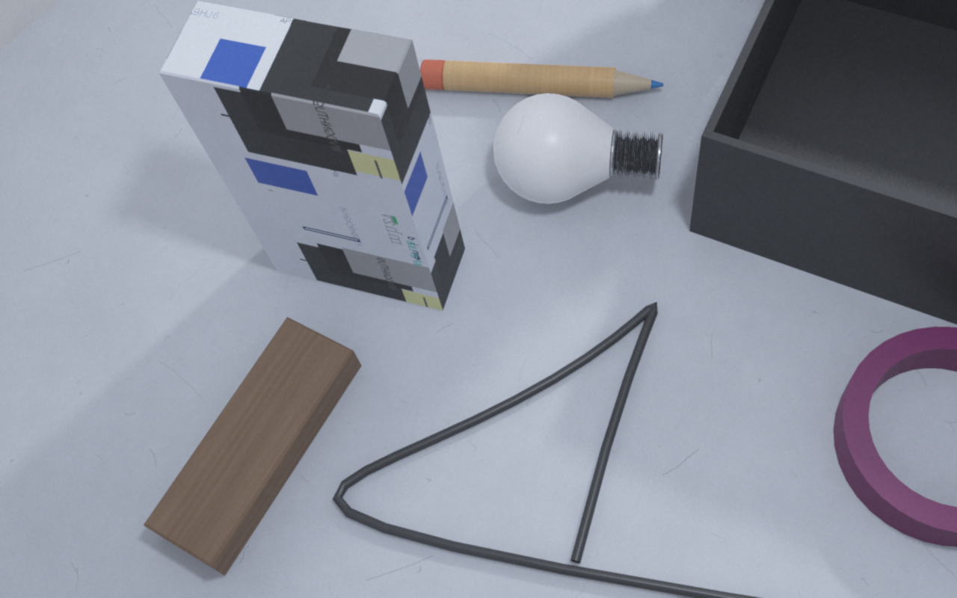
1. What distance separates the marker @ x=531, y=78 from the camera?
A: 1090 millimetres
B: 612 millimetres
B
2. As seen in the photo, which lies farther from the camera: the box @ x=323, y=148 or the block @ x=254, y=445?
A: the box
B: the block
B
3. Could you figure out which of point x=162, y=44 and point x=355, y=217 is farther away?
A: point x=162, y=44
B: point x=355, y=217
A
4. From the marker @ x=531, y=78, how far is the block @ x=254, y=445?
A: 121 millimetres
B: 57 millimetres
C: 256 millimetres
D: 541 millimetres
C
5. hey which is further back, point x=633, y=484 or point x=349, y=72
A: point x=633, y=484
B: point x=349, y=72
A
6. Is it point x=431, y=288 or point x=212, y=138 that's farther from the camera?
A: point x=212, y=138
B: point x=431, y=288
B
